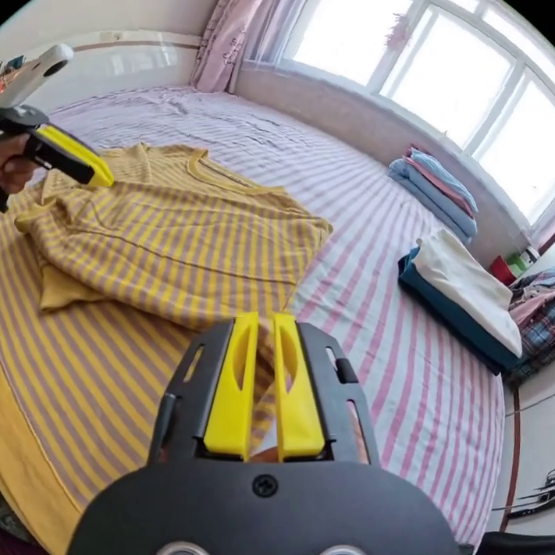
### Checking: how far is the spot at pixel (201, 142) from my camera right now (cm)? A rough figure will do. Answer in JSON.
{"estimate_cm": 71}

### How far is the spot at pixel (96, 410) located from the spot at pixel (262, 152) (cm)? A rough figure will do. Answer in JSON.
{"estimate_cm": 87}

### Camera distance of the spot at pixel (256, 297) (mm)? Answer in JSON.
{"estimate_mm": 303}

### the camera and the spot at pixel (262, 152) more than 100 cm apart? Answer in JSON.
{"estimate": false}

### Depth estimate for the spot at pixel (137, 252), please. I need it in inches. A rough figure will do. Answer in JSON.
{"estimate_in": 11}

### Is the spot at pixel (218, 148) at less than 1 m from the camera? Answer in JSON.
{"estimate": true}

